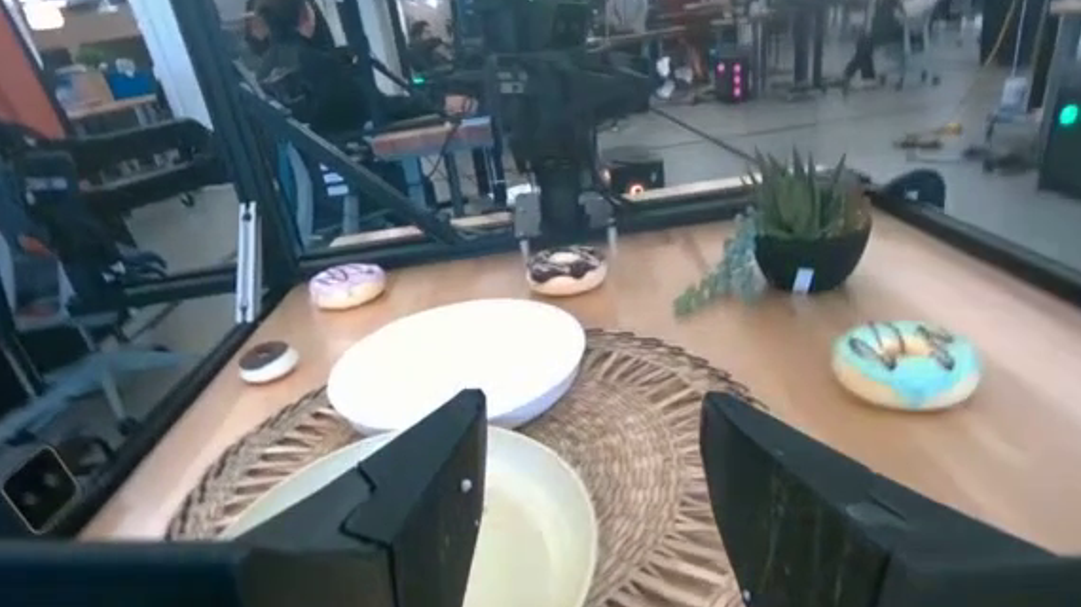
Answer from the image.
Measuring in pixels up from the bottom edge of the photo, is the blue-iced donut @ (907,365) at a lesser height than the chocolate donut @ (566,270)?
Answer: Yes.
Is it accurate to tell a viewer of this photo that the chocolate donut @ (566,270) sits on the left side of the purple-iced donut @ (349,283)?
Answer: No.
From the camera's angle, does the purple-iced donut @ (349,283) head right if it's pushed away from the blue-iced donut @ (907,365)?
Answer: No.
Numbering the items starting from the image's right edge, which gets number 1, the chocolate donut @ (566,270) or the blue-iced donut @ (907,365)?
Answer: The blue-iced donut.
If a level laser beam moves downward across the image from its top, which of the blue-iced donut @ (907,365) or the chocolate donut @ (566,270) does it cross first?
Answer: The chocolate donut.
